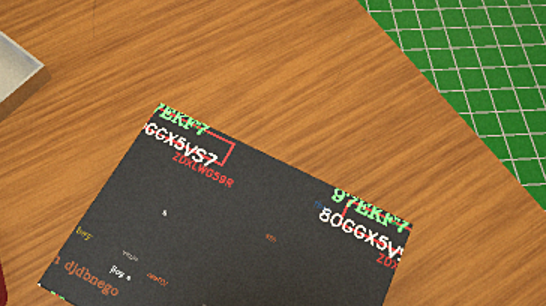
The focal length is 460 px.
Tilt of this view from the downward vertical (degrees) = 26°
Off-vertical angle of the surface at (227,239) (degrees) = 90°
